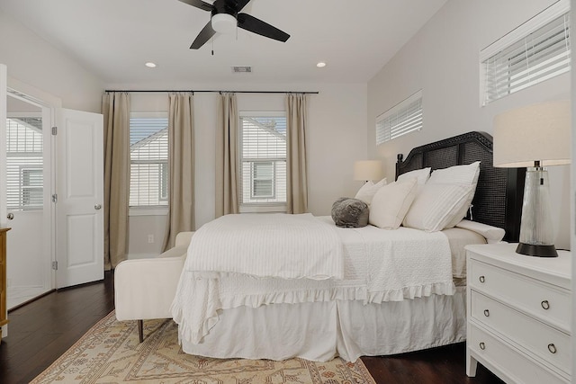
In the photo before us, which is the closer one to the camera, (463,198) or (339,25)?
(463,198)

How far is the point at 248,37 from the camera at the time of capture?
306cm

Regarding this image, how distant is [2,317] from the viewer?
201 cm

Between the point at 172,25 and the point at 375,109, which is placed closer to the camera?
the point at 172,25

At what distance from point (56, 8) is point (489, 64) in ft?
12.4

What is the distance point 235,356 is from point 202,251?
74 centimetres

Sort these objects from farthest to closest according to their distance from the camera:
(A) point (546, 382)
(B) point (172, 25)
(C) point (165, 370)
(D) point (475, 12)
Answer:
1. (B) point (172, 25)
2. (D) point (475, 12)
3. (C) point (165, 370)
4. (A) point (546, 382)

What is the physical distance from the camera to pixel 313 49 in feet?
11.1

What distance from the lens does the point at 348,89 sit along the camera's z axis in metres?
4.50

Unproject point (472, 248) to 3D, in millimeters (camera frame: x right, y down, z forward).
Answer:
(1029, 317, 1553)

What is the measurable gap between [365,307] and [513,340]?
0.75 meters

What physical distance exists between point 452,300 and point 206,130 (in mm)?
3852

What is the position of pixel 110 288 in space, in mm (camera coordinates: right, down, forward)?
(-2087, 1131, 3262)

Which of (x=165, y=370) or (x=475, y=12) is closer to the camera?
(x=165, y=370)

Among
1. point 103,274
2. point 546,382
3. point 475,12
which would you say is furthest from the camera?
point 103,274

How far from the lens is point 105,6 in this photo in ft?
8.25

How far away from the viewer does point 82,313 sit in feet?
8.42

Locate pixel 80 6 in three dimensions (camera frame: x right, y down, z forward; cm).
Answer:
(-188, -168, 252)

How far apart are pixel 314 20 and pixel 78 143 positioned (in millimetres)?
3123

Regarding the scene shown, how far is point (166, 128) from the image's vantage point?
4371 millimetres

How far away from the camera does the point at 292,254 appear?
1.66 metres

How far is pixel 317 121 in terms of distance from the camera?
176 inches

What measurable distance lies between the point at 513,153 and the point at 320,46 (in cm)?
258
